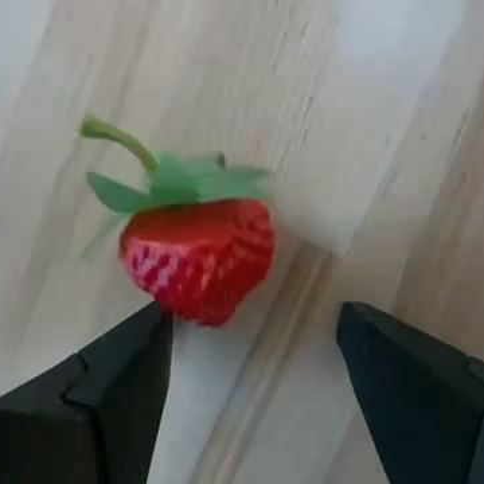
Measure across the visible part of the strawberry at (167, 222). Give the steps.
Physical size ≈ 3.2 cm
Opposite edges: (147, 291), (186, 160)
Size in the image = √((186 - 147)² + (291 - 160)²) = 137 px
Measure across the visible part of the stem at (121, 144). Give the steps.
Physical size ≈ 2.0 cm
Opposite edges: (83, 122), (156, 164)
Size in the image = √((156 - 83)² + (164 - 122)²) = 84 px
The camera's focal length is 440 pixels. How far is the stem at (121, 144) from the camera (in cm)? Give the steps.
Depth = focal length × physical size / size in the image = 440 × 2.0 / 84 = 10.5 cm
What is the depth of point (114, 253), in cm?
10.6
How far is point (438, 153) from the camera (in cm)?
9.8
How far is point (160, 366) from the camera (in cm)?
9.0
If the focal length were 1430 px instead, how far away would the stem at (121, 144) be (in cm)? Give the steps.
Depth = focal length × physical size / size in the image = 1430 × 2.0 / 84 = 34.0 cm
